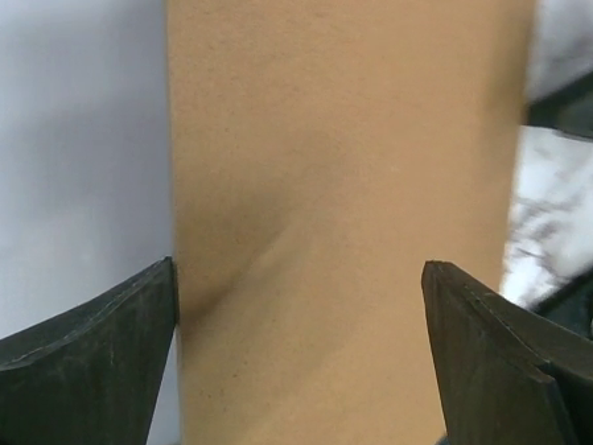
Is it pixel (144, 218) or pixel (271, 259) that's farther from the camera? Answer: Pixel (144, 218) is more distant.
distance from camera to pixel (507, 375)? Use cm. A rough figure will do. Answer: About 8 cm.
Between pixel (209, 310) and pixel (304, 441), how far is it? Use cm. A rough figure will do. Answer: It's about 9 cm.
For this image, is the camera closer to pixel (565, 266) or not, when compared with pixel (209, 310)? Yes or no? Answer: no
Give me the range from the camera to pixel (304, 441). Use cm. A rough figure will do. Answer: Its depth is about 22 cm.
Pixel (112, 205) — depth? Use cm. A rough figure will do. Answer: About 23 cm.
